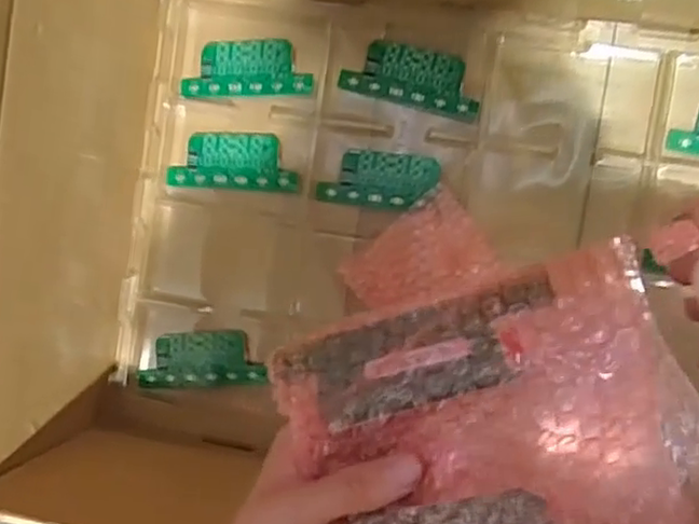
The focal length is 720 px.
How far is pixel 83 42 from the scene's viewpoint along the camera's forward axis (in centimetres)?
60.7

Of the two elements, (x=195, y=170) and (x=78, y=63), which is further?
(x=195, y=170)

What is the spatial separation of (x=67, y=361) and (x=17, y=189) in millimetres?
190

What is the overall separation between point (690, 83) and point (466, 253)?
0.817ft

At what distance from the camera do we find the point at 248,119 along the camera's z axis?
718 mm

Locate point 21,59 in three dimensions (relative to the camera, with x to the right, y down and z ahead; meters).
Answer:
(-0.241, -0.148, 0.532)

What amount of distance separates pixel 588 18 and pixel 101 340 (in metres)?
0.56

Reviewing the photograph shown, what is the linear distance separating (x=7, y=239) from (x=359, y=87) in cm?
34.4

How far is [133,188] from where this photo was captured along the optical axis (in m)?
0.74

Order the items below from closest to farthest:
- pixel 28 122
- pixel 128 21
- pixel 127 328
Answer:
pixel 28 122 < pixel 128 21 < pixel 127 328

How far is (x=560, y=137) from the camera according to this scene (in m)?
0.68

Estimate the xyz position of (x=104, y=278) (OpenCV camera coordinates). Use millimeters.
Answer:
(-243, 17, 718)

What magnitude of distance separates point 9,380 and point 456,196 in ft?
1.37

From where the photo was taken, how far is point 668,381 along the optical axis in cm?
31.7

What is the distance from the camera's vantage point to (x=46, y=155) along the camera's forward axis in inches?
23.18

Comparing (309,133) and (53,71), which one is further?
(309,133)

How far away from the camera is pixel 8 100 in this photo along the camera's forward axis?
1.721 ft

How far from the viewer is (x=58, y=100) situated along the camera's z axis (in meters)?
0.59

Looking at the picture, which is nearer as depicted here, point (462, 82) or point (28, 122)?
point (28, 122)

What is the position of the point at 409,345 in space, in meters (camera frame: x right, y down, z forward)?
(0.027, 0.037, 0.323)

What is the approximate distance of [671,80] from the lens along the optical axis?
64.3 cm

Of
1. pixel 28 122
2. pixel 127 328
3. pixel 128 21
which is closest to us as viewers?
pixel 28 122

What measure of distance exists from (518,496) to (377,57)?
51.0cm
